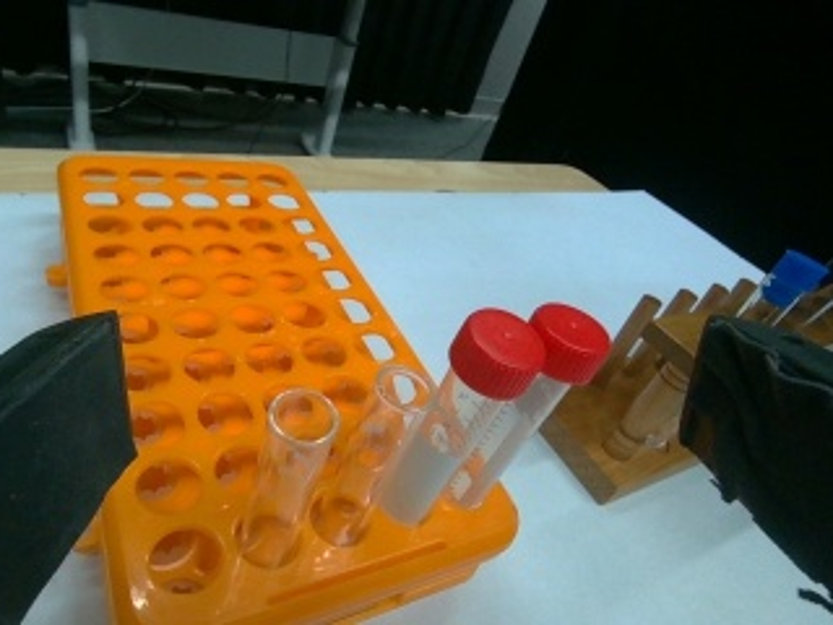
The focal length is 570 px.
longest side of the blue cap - 22 millimeters
